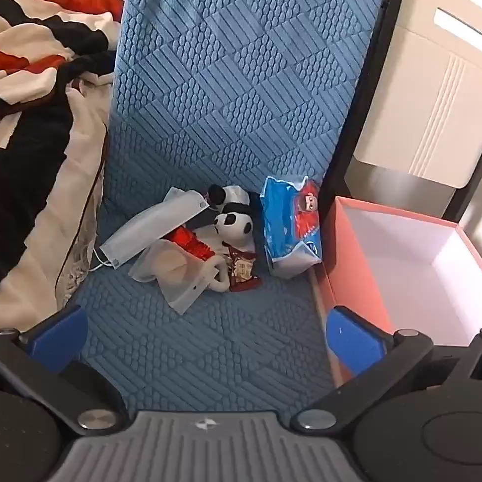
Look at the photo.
the face mask at column 179, row 207 depth from viewpoint (meters): 0.574
the face mask at column 179, row 207 tip-to-tip length (meters): 0.178
the face mask at column 179, row 207 real width (meters): 0.048
depth of the blue quilted seat (meters): 0.453
